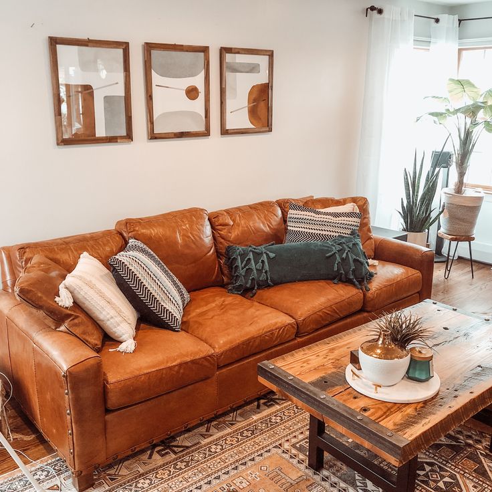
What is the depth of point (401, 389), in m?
2.11
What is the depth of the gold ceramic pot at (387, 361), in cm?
210.4
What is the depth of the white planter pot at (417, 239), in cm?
487.1
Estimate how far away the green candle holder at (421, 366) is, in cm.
214.8
